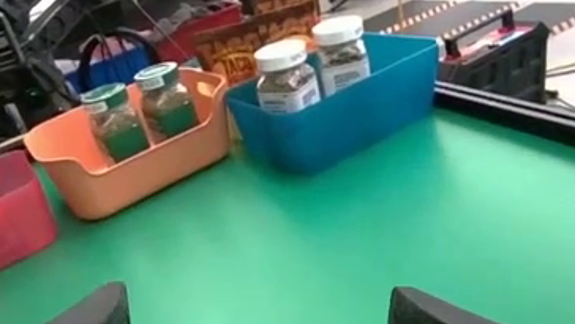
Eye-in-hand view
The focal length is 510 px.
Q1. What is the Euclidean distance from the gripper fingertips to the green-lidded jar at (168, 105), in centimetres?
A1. roughly 41.3 cm

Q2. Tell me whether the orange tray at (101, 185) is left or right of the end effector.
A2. For the orange tray at (101, 185), it's left.

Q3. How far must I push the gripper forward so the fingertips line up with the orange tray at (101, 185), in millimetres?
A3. The orange tray at (101, 185): 367 mm.

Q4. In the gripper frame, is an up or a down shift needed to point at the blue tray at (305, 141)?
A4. In the gripper frame, the vertical direction toward the blue tray at (305, 141) is down.

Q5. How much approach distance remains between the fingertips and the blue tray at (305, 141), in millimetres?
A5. 346 mm ahead.

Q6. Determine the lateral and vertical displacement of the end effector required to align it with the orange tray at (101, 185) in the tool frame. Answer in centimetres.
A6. It's 11.7 cm to the left and 8.5 cm down.

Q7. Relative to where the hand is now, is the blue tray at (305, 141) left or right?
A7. I'm going with right.

